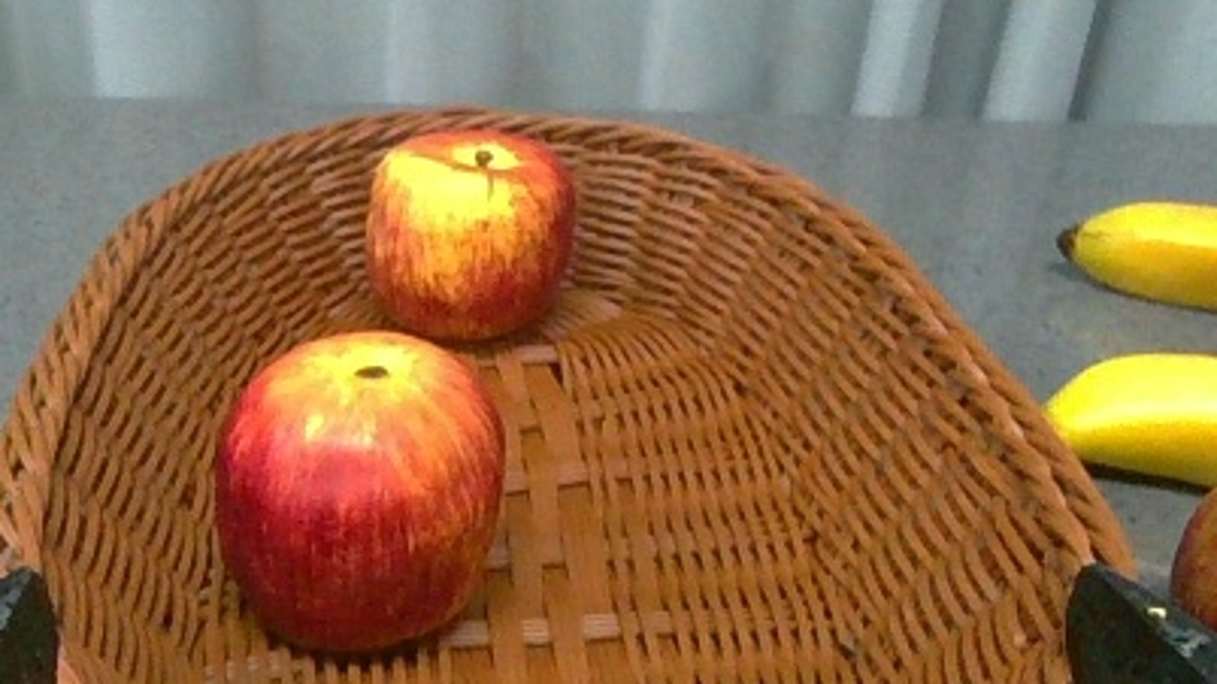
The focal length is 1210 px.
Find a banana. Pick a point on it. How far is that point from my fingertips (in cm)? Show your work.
Where the fingertips would meet: pixel (538, 589), depth ≈ 10.2 cm
Banana: pixel (1191, 255), depth ≈ 46.5 cm
Ahead = object depth - fingertip depth = 46.5 - 10.2 = 36.3 cm
Right of the fingertips ≈ 28.6 cm
Down from the fingertips ≈ -5.2 cm
Total distance = √(ahead² + right² + down²) = √(36.3² + 28.6² + (-5.2)²) = 46.5 cm
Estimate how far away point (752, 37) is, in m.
0.676
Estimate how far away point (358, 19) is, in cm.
67.1
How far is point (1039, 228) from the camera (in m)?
0.541
